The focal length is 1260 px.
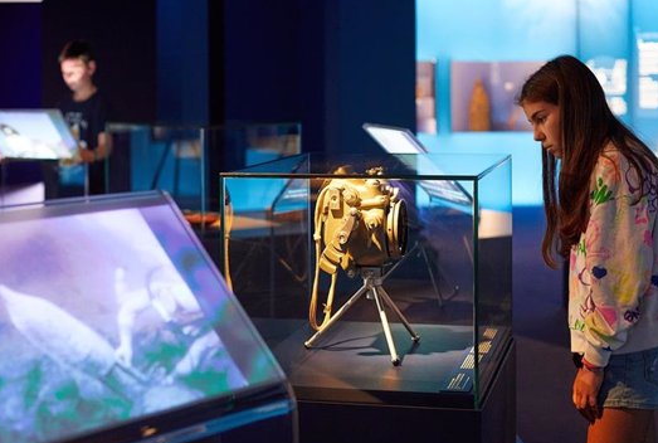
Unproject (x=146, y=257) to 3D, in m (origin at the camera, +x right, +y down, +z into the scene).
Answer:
(-0.30, 0.06, 2.08)

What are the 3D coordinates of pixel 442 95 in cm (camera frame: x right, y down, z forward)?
(135, -151, 1508)

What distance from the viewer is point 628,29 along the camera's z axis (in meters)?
14.9

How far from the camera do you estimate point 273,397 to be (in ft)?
6.78

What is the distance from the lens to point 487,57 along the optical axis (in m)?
15.2

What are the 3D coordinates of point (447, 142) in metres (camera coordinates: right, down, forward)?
(1.41, -0.94, 15.08)

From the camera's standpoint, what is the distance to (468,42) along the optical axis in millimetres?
15130

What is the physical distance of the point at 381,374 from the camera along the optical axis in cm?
291

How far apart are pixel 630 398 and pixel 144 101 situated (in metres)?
13.6

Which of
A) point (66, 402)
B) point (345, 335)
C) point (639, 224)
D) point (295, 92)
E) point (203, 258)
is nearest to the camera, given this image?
point (66, 402)

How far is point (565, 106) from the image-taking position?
2.77 meters

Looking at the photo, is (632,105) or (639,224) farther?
(632,105)

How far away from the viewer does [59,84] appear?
623 inches

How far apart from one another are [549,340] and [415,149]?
1825mm

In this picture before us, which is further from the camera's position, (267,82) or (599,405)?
(267,82)

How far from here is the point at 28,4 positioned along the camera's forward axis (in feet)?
66.5

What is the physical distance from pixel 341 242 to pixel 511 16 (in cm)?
1254

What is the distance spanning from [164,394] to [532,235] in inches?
428

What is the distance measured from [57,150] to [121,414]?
17.2ft

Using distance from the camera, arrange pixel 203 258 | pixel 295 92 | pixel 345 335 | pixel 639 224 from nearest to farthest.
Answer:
1. pixel 203 258
2. pixel 639 224
3. pixel 345 335
4. pixel 295 92

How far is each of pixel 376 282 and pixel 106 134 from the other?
3858 mm

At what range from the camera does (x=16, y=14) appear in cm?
2031
